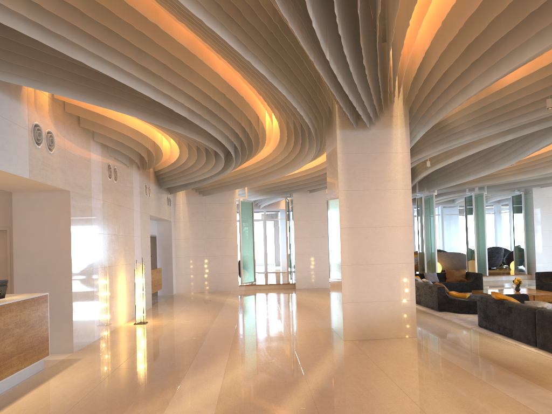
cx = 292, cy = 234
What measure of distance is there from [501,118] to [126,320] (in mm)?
8677

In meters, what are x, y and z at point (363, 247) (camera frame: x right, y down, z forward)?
(1.19, 0.22, 8.01)

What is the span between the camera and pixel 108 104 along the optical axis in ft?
20.9

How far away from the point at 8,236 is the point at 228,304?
6578 millimetres

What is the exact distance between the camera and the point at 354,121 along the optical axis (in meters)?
7.74

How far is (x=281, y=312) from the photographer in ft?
37.6

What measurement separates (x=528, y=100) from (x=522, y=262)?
516 inches

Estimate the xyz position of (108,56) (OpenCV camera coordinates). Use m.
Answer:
(-1.91, -1.84, 4.94)

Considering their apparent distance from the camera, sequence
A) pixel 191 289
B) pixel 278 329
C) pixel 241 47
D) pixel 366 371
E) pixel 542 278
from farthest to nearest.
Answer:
1. pixel 191 289
2. pixel 542 278
3. pixel 278 329
4. pixel 366 371
5. pixel 241 47

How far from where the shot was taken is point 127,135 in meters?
9.22

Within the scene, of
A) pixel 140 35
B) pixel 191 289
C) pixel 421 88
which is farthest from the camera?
pixel 191 289

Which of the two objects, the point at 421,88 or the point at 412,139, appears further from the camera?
the point at 412,139

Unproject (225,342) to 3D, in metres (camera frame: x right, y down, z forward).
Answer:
(-1.15, 1.83, 8.16)

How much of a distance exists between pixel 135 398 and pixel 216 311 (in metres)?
6.80

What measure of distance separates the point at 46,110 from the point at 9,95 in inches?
41.5

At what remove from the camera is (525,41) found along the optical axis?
5058 mm

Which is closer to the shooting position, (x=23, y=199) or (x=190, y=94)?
(x=190, y=94)

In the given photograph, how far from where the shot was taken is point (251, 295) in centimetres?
1570

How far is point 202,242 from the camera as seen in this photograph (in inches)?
691

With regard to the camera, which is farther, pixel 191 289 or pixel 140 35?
pixel 191 289

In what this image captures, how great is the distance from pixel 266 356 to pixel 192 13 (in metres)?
4.71

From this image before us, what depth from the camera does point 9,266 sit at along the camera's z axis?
7776 millimetres

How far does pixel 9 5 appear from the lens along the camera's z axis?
383 centimetres
